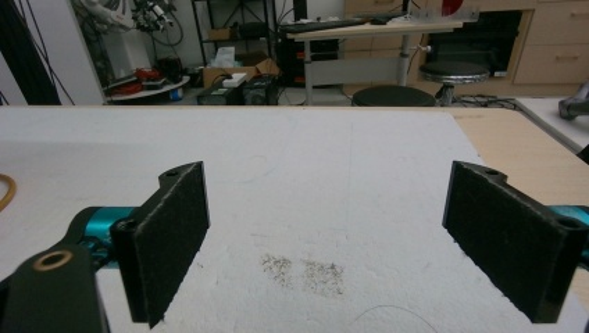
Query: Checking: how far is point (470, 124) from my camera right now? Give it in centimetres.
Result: Looks like 41.0 centimetres.
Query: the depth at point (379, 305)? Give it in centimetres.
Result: Its depth is about 15.8 centimetres.
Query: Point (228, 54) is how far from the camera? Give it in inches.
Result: Point (228, 54) sits about 104.6 inches away.
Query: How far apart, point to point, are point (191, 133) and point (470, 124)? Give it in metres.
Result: Around 0.372 metres, point to point.
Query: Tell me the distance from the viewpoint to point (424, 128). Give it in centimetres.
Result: The camera is 35.4 centimetres from point (424, 128).
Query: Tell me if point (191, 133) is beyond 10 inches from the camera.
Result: yes
